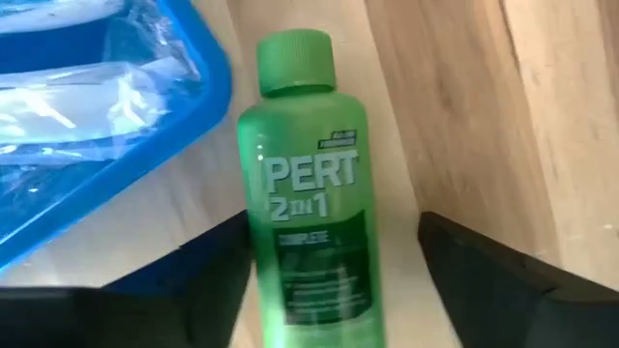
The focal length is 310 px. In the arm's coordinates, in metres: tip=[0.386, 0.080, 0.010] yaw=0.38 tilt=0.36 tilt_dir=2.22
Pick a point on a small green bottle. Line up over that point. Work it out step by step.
Small green bottle: pixel (309, 213)
Spot straight below the gripper: (340, 231)
Error right in the image ≈ -0.008 m
Error up in the image ≈ 0.010 m
Image right, in the arm's axes = (cos(yaw), sin(yaw)) = (cos(0.38), sin(0.38)) = (0.929, 0.371)
Image up, in the arm's axes = (-sin(yaw), cos(yaw)) = (-0.371, 0.929)
Move = error right · image right + error up · image up = -0.008 · (0.929, 0.371) + 0.010 · (-0.371, 0.929) = (-0.011, 0.006) m
Goal = tip + move = (0.386, 0.080) + (-0.011, 0.006) = (0.375, 0.086) m
Length of the move = √((-0.011)² + 0.006²) = 0.013 m
Already lined up (within 0.02 m)? 0.013 < 0.02, so yes
